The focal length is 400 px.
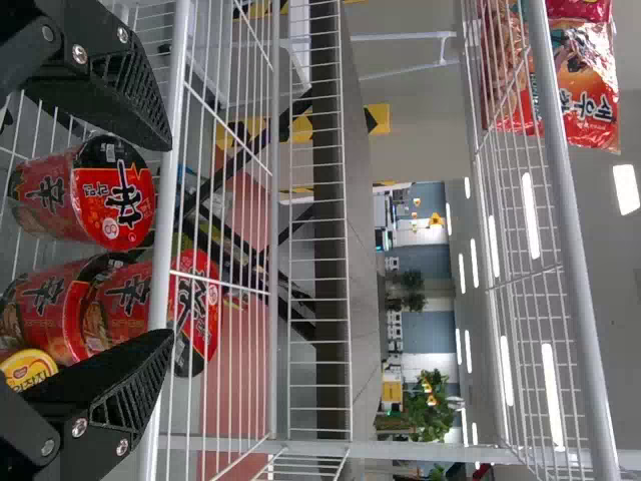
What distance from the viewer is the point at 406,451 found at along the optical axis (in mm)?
447
